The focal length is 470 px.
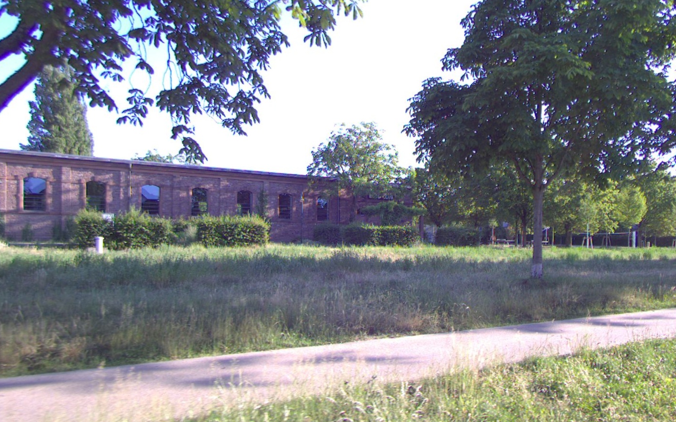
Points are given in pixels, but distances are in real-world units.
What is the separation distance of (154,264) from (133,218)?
20710mm

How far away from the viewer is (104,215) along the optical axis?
1112 inches

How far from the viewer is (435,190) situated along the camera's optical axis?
57341 millimetres

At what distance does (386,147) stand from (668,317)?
44.5m

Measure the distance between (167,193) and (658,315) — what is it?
4130cm

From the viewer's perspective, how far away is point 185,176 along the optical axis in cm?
4415

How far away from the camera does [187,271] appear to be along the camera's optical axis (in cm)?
957

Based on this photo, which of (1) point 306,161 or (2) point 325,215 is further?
(1) point 306,161

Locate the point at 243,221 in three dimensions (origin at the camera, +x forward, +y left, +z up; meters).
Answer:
(31.76, 6.30, -0.69)

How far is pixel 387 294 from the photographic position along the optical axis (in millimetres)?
7410

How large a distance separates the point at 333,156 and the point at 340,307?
41982 millimetres

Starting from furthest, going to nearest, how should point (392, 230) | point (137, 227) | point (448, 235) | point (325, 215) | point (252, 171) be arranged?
point (252, 171) > point (325, 215) > point (448, 235) > point (392, 230) > point (137, 227)

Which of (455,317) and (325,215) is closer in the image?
(455,317)

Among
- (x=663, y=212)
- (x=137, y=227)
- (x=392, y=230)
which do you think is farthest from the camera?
(x=663, y=212)

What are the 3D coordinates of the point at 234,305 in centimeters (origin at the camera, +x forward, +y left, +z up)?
(641, 141, -123)

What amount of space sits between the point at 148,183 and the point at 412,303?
57561mm

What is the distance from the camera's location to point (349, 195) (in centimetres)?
4922

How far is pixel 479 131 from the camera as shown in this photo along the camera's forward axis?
10.2 m

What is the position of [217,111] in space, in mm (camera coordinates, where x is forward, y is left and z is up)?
(10028, 2491, 1976)

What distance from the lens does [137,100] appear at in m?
9.52

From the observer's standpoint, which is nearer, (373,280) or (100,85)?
(100,85)

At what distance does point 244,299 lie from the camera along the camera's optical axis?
6700 millimetres

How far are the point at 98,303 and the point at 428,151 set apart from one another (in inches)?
271
